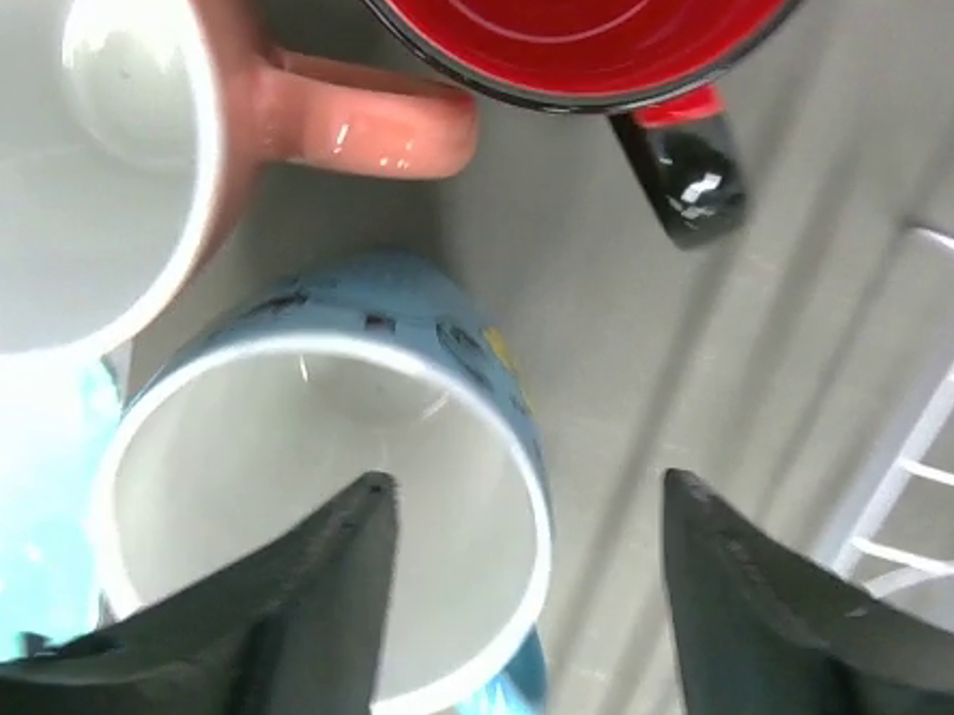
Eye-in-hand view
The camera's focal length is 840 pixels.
### how far is the hand from the mug located at (63, 93) at the finger tips
Give it in inches.
approx 6.3 in

